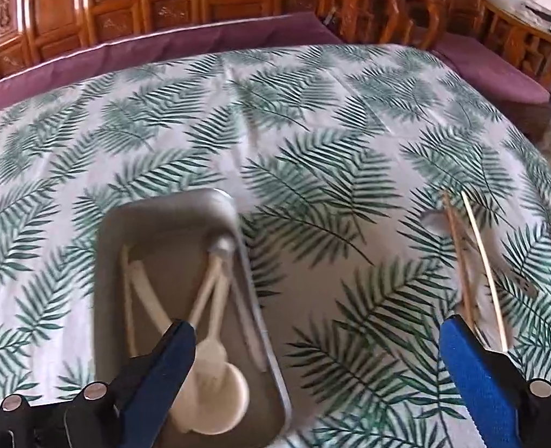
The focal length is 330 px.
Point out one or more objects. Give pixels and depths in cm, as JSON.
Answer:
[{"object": "grey metal tray", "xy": [113, 241], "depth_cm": 27.8}]

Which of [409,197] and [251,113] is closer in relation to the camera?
[409,197]

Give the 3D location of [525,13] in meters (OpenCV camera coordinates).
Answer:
(1.269, -1.147, 1.117)

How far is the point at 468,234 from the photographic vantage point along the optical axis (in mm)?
328

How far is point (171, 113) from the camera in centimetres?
45.4

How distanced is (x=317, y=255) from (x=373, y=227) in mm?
70

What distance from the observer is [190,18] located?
104.2 centimetres

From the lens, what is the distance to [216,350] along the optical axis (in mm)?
226

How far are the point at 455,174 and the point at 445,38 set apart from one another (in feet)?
3.492

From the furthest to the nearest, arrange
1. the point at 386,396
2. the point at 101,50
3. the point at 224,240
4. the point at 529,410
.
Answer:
the point at 101,50 → the point at 224,240 → the point at 386,396 → the point at 529,410

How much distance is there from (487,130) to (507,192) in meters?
0.160

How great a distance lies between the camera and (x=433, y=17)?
2.263 ft

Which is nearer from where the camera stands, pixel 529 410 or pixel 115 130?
pixel 529 410

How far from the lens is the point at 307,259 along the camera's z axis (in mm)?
306

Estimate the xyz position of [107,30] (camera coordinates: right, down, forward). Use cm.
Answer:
(-65.5, -71.5, 98.1)

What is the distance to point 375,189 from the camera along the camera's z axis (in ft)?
1.203

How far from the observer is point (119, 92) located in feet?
1.654

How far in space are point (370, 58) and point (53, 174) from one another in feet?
2.001
